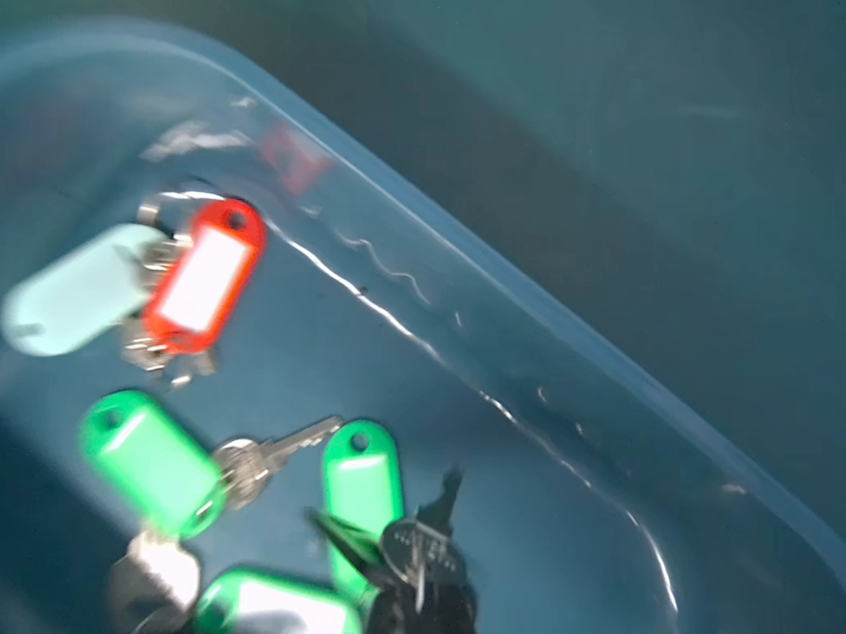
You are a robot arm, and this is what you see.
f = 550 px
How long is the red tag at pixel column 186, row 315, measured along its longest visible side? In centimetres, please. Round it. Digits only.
5

